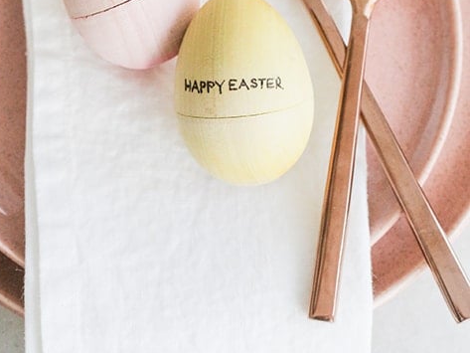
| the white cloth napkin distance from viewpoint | 19.5 in |
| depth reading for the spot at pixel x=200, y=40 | 18.5 in |
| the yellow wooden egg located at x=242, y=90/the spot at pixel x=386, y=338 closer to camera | the yellow wooden egg located at x=242, y=90 |
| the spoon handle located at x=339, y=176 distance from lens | 19.2 in |
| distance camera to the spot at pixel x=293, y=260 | 19.2 in |
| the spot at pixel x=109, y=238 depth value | 19.3 in |
